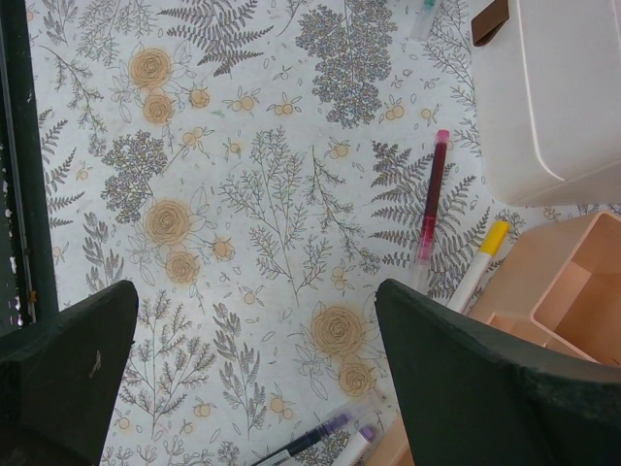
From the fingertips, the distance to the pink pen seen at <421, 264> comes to 23.2 centimetres.
